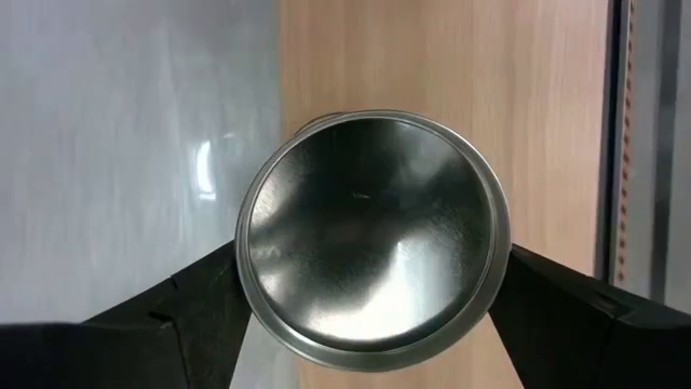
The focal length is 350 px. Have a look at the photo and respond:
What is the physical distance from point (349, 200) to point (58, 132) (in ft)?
0.717

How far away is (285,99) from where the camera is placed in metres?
0.192

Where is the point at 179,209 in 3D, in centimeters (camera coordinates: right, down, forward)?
(-10.6, 1.0, 22.9)

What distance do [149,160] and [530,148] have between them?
0.781ft

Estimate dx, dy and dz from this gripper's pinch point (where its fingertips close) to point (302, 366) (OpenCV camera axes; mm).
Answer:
(-35, 87, 104)

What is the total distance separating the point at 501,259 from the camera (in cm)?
8.7

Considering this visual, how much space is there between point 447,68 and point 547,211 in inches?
4.37

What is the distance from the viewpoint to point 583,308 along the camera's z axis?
6.5 cm

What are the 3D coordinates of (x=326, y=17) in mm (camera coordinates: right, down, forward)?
(-8, -94, 189)

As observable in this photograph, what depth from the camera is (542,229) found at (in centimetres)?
22.4

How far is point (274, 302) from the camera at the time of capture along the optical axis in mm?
86

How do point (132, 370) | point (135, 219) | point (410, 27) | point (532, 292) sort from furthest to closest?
point (135, 219) > point (410, 27) > point (532, 292) > point (132, 370)

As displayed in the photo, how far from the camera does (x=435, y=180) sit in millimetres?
86

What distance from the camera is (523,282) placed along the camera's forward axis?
0.083 metres

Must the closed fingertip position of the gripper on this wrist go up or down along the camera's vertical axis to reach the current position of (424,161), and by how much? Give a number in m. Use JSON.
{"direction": "up", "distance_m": 0.026}

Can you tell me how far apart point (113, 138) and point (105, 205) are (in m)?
0.043

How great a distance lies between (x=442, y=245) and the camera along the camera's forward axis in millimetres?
87

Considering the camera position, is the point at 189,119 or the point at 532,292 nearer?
the point at 532,292

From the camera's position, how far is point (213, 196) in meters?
0.232

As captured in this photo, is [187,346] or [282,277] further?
[282,277]

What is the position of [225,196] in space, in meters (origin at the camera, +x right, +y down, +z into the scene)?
(-0.077, 0.002, 0.233)

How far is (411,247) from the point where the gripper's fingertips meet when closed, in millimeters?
24

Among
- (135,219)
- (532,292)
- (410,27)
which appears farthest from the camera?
(135,219)

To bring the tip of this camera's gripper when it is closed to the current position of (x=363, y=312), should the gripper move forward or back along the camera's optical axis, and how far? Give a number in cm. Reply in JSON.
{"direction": "back", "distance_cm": 2.3}

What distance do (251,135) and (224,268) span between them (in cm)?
16.3
